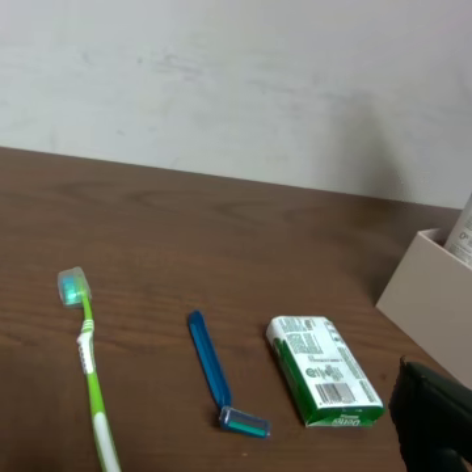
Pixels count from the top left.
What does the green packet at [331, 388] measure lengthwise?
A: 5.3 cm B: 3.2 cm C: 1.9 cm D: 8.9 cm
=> D
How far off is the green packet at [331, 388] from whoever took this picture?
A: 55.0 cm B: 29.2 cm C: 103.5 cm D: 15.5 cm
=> B
